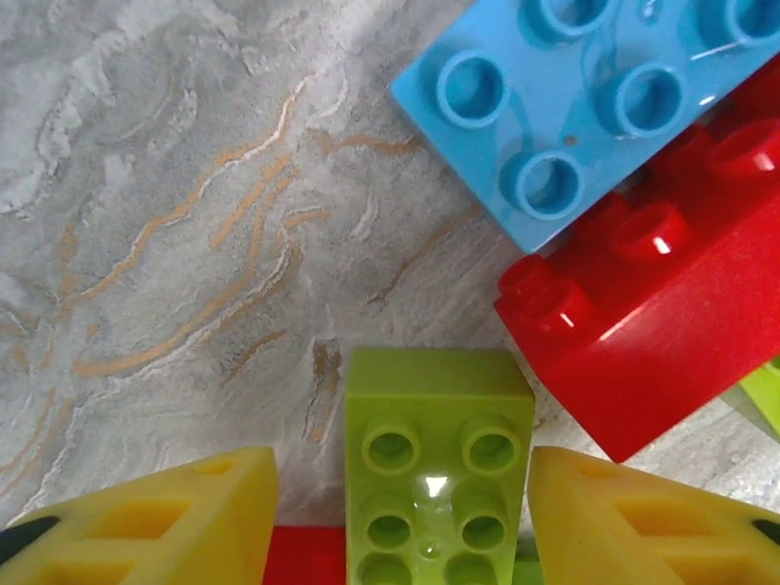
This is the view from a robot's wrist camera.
### Suppose the camera faces due south. Is the green brick seen at column 440, row 419 on the east or west side of the yellow-green lego seen at column 762, row 384?
east

### To crop away whatever lies beyond the green brick seen at column 440, row 419, on the side opposite the yellow-green lego seen at column 762, row 384, which edge of the image would you trim, right or left?
left

